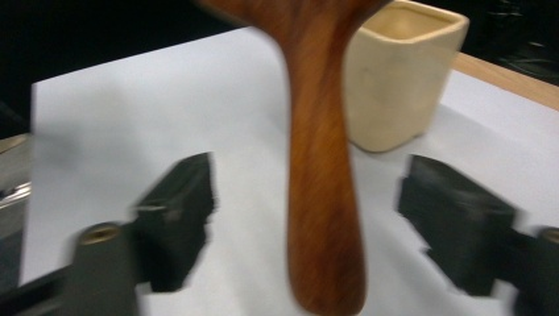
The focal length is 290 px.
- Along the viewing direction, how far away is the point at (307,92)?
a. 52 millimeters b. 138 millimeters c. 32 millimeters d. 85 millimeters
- d
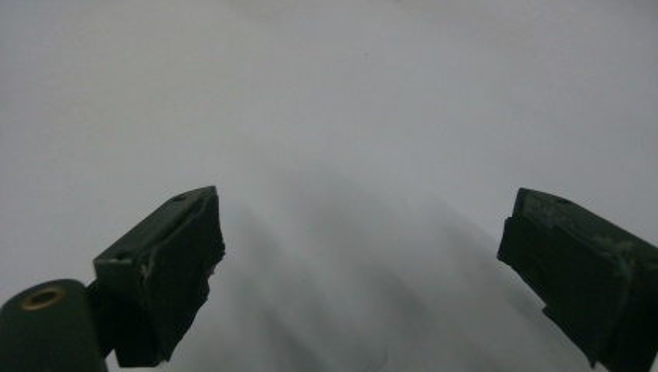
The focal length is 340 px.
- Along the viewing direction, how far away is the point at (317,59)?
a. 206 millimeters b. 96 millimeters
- a
